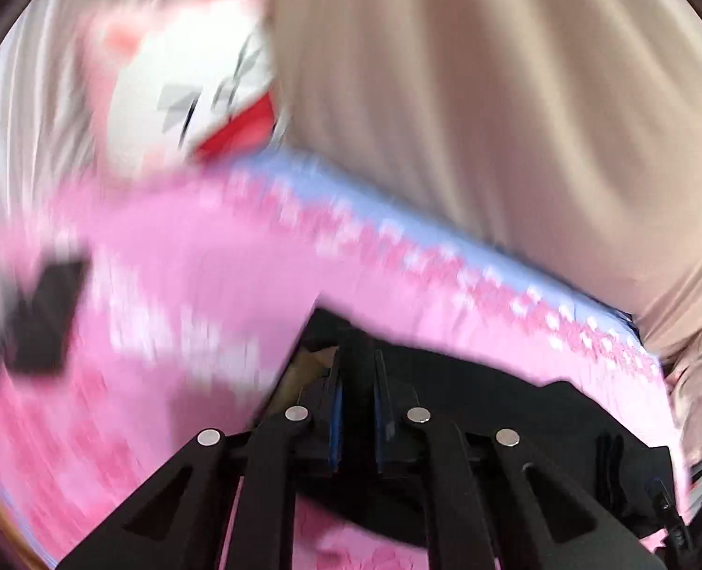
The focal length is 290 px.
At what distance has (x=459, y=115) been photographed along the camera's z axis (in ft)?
1.184

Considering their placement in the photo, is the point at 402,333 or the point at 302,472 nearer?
the point at 302,472

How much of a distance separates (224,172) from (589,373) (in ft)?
2.376

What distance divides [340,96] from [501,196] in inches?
12.70

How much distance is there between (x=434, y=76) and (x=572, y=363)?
1.644 ft

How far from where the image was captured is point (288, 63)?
0.403 metres

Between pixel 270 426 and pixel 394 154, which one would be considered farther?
pixel 394 154

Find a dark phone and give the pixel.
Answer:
(45, 315)

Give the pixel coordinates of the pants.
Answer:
[500,414]

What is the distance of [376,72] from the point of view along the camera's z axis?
360 mm

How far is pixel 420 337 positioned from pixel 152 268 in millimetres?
299

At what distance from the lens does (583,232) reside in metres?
0.371

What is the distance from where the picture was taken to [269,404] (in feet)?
0.647

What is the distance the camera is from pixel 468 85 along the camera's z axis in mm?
317

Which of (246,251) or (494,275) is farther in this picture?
(494,275)

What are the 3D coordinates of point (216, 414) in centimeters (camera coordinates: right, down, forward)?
(-9.8, 9.4, 17.8)

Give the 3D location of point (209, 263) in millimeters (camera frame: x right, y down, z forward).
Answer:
(-153, -23, 286)

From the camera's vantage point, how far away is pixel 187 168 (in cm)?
39.4

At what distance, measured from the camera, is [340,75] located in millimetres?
387
